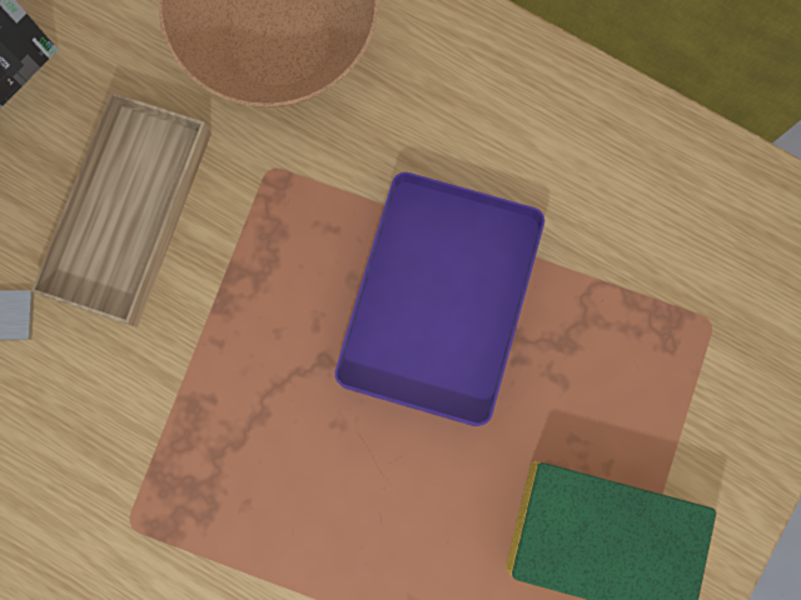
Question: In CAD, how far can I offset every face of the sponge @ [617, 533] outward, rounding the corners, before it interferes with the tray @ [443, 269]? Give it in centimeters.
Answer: 3.5

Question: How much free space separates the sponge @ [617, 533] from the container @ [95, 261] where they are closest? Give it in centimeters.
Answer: 24.4

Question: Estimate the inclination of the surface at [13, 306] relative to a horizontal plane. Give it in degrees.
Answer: 0

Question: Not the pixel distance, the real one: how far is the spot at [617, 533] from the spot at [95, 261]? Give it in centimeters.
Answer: 33.8

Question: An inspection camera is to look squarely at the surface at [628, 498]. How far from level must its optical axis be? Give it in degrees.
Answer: 90

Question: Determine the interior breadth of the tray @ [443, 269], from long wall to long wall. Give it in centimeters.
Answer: 9.0

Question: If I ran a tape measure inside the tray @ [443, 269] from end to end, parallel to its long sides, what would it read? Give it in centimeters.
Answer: 12.9

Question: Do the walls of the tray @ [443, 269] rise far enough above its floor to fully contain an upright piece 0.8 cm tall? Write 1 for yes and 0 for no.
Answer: 1

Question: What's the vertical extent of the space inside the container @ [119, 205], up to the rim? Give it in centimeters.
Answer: 1.8

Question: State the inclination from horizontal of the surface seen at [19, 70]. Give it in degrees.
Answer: 90

